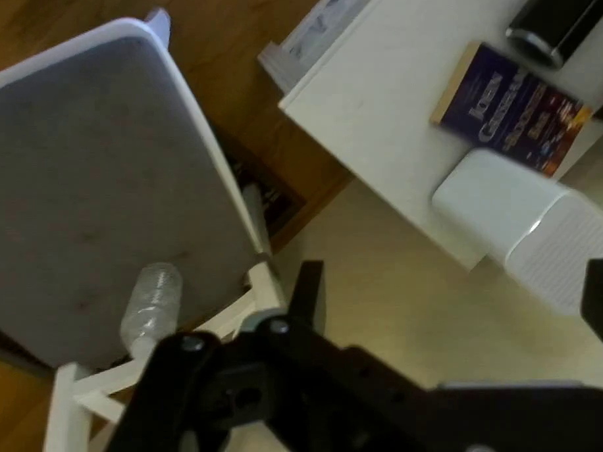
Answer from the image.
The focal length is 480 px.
**In the picture, would the bottle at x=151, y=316 be moved right or left to get to the purple book?**
Right

**Toward the bottle, does the purple book need to move up or down in the image?**
Down

**Hey, can you tell me if the purple book is narrower than 45 millimeters? (Y/N)**
N

